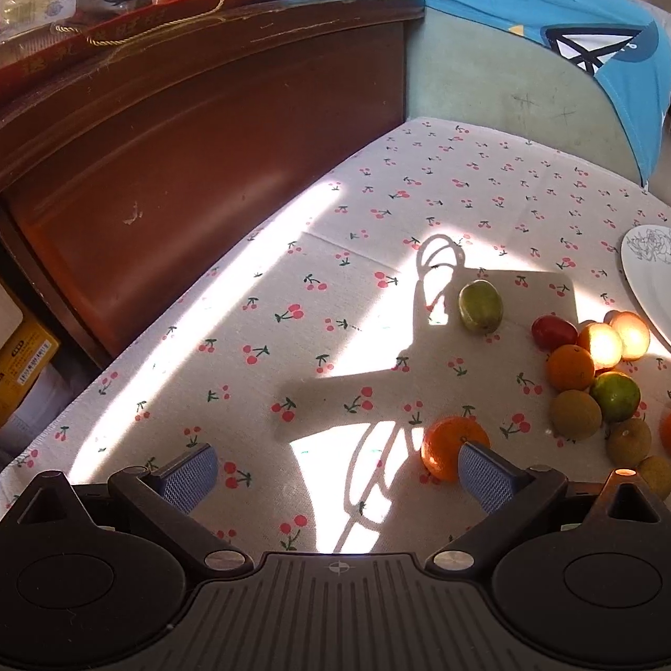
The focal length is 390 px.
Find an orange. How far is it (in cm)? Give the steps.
Pixel: (443, 440)
Opposite edges: (427, 469), (475, 421)
Size in pixels = sqrt((475 - 427)^2 + (469 - 421)^2) = 68 px
Physical size ≈ 3.2 cm
Distance = focal length * physical size / size in pixels = 390 * 3.2 / 68 = 18.4 cm
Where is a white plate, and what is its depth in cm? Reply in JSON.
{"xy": [658, 267], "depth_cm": 26.4}
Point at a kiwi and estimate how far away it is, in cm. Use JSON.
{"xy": [574, 411], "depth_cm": 18.3}
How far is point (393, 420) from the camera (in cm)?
20.7
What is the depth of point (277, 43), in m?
0.210
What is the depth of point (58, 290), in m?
0.193
